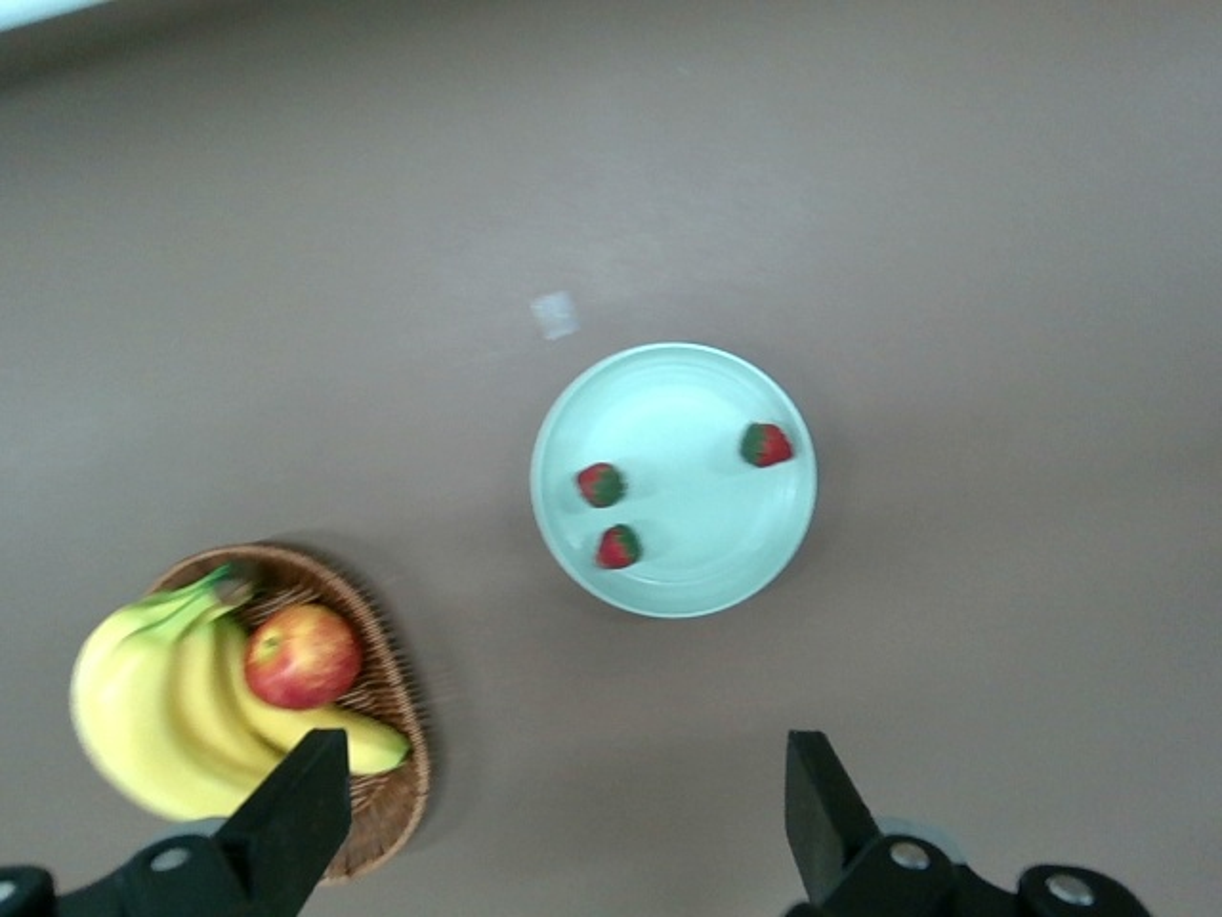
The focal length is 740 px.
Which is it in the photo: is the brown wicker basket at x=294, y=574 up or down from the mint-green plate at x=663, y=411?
Down
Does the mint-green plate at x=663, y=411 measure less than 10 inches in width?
Yes
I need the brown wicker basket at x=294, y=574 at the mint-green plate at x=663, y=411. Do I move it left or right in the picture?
Right
